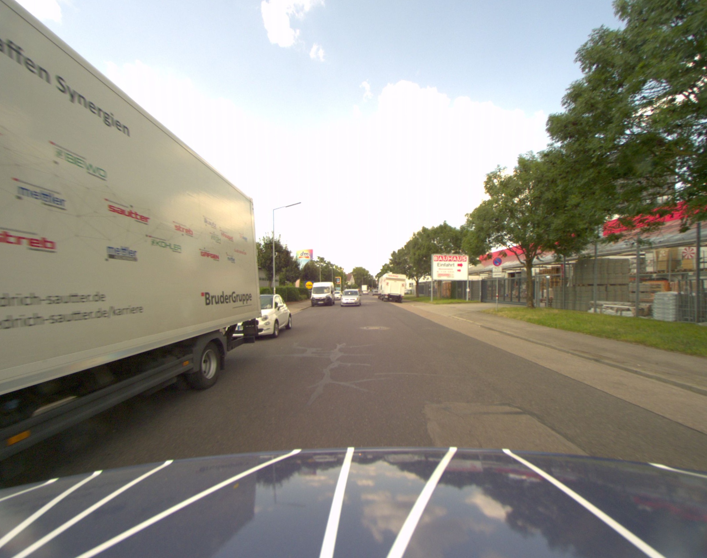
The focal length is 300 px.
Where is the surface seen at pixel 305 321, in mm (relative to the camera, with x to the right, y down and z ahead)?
(-2594, 2328, 16148)

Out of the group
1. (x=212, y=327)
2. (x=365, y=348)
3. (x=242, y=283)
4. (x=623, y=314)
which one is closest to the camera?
(x=212, y=327)

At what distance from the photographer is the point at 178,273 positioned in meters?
3.99

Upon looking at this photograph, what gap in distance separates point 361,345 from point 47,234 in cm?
714

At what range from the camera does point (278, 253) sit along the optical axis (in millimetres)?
30896

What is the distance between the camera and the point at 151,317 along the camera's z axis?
133 inches

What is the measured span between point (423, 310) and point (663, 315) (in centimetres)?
1326

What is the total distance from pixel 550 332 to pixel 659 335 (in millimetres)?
2977

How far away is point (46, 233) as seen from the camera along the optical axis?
2.34 metres

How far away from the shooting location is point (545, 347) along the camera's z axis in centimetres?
919

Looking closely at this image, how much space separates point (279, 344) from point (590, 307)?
1826 cm

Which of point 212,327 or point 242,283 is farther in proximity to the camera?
point 242,283

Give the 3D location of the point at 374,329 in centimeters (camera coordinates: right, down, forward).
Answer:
(81, 201, 1187)

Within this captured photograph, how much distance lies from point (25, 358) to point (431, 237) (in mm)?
37768

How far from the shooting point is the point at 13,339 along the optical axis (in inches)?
79.5

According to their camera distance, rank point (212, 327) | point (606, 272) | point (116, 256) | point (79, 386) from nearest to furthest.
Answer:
point (79, 386) → point (116, 256) → point (212, 327) → point (606, 272)

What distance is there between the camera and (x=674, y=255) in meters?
26.4

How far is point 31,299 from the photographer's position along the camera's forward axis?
2.16 m

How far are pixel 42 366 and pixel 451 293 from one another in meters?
43.9

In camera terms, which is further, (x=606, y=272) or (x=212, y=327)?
(x=606, y=272)

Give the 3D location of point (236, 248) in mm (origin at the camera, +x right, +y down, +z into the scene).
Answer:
(-2330, -597, 6027)

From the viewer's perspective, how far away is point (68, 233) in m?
2.51

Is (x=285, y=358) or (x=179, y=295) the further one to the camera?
(x=285, y=358)
